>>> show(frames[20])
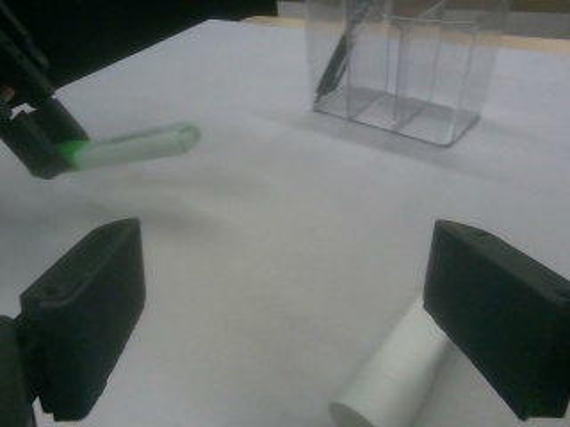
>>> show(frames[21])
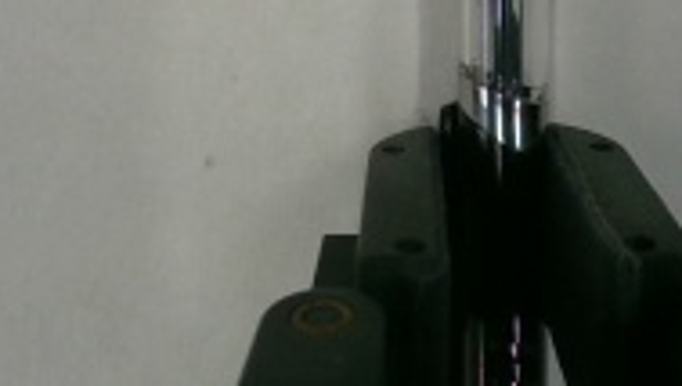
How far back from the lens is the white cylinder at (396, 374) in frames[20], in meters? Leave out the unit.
0.146

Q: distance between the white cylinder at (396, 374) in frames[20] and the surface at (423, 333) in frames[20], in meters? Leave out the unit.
0.022

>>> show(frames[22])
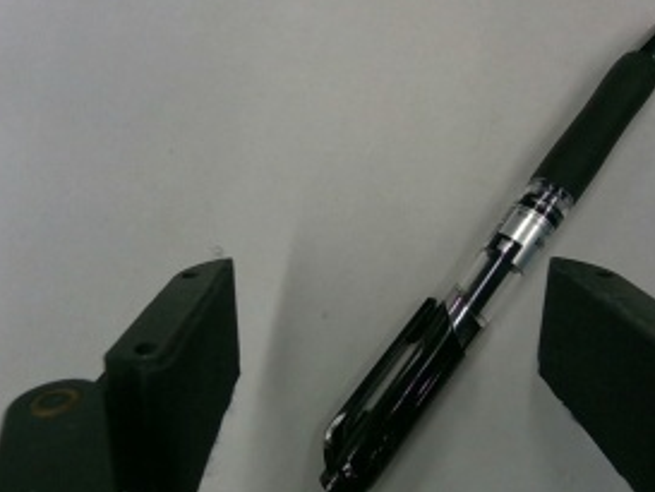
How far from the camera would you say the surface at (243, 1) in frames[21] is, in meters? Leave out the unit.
0.109

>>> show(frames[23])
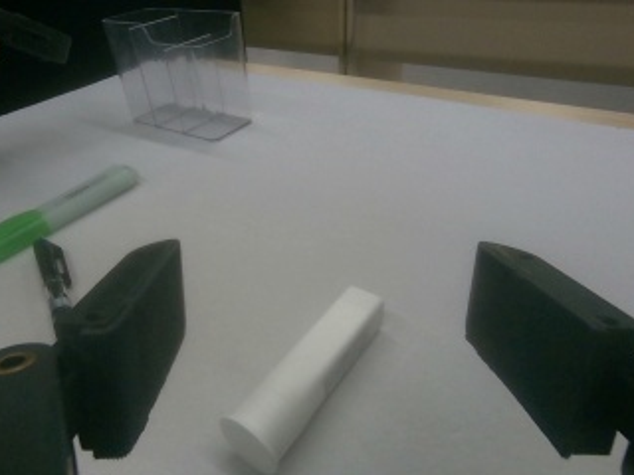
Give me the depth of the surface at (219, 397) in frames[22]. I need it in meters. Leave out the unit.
0.086

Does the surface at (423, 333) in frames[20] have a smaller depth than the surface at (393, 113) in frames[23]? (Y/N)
Y.

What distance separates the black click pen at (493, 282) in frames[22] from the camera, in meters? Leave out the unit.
0.120

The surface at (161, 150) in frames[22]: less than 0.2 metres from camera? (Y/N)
Y.

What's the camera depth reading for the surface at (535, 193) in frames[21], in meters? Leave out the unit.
0.088

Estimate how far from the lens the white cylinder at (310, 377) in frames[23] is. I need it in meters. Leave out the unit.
0.169

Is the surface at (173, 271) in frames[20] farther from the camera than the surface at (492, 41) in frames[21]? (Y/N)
Y.

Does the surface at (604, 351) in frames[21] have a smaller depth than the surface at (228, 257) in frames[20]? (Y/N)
Y.

